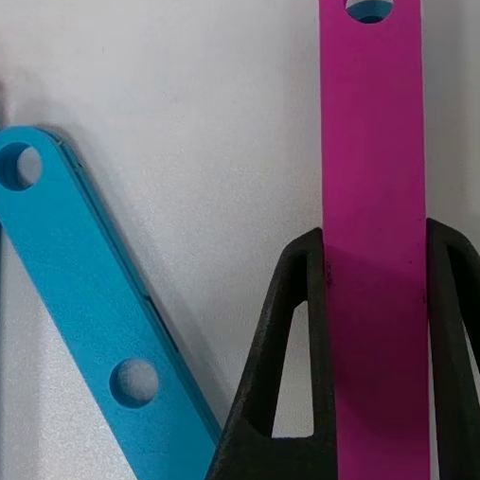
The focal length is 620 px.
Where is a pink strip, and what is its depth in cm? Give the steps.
Location: (373, 146)
Opposite edges: (325, 250), (424, 248)
Span in the image = √((424 - 325)² + (250 - 248)²) = 99 px
Real span ≈ 1.9 cm
Depth = focal length · real span / span in the image = 620 · 1.9 / 99 = 11.9 cm
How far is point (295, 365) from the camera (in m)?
0.13
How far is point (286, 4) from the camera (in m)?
0.13
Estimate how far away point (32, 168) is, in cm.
13.4
